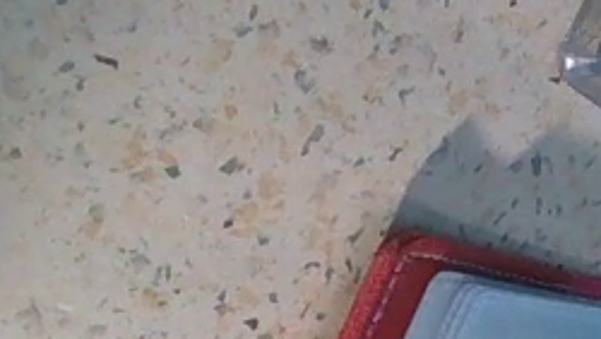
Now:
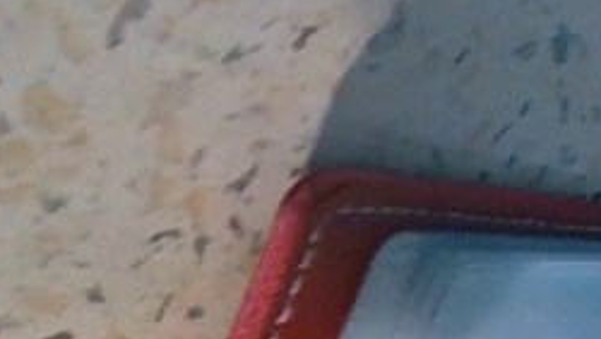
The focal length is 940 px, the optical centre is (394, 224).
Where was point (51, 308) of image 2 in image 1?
[251, 302]
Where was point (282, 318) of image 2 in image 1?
[376, 318]
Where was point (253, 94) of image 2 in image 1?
[366, 185]
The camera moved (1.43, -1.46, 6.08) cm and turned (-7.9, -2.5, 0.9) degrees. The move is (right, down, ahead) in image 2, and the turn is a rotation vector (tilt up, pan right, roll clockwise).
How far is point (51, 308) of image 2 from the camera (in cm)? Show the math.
Same point in image 1: (251, 302)
Lens distortion: small
Corrected for the turn = (251, 302) rotated by (7.9, 2.5, -0.9) degrees = (293, 174)
Parallax in x = 293 − 51 = 242 px
Pixels from centre = 293 − 394 = -101 px
Depth = (focal length × move right − pixels from centre × move ahead) / parallax = (940 × 1.43 − (-101) × 6.08) / 242 = (1344.2 − (-614.08)) / 242 = 1958.28 / 242 = 8.1 cm
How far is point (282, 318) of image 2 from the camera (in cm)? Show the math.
Same point in image 1: (376, 318)
Lens distortion: small
Corrected for the turn = (376, 318) rotated by (7.9, 2.5, -0.9) degrees = (418, 188)
Parallax in x = 418 − 282 = 136 px
Pixels from centre = 418 − 394 = 24 px
Depth = (focal length × move right − pixels from centre × move ahead) / parallax = (940 × 1.43 − 24 × 6.08) / 136 = (1344.2 − 145.92) / 136 = 1198.28 / 136 = 8.8 cm
